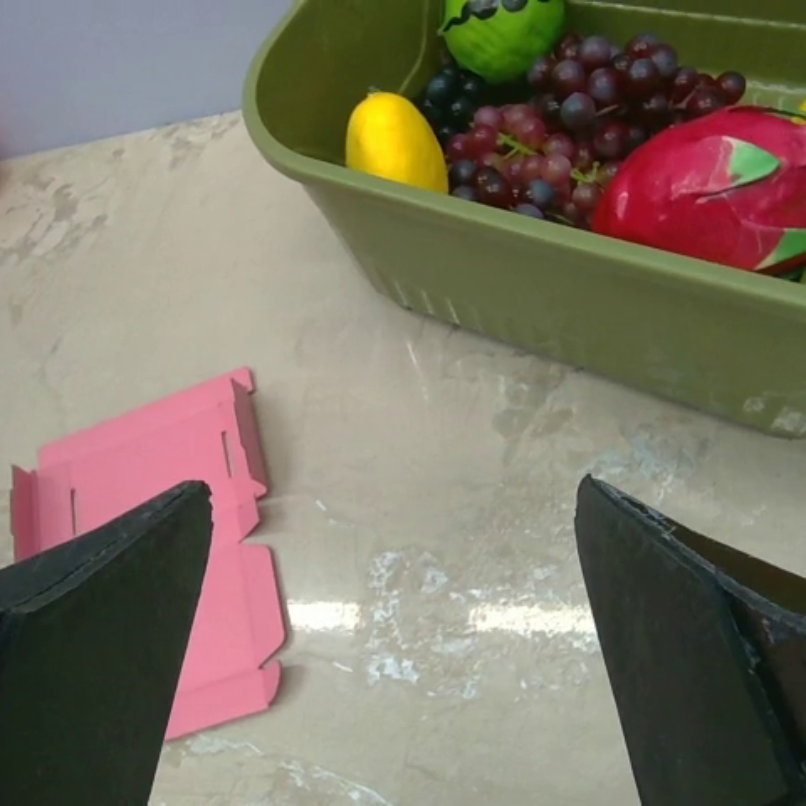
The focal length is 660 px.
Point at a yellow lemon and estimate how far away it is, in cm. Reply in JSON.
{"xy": [395, 141], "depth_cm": 36.4}
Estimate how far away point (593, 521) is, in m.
0.134
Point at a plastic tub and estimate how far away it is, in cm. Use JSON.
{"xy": [566, 304], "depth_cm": 32.1}
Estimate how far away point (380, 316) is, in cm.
46.9
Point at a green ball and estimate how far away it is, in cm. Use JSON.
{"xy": [504, 29], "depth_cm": 40.8}
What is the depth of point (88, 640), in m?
0.090
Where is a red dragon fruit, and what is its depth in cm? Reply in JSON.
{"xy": [719, 183], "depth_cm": 31.1}
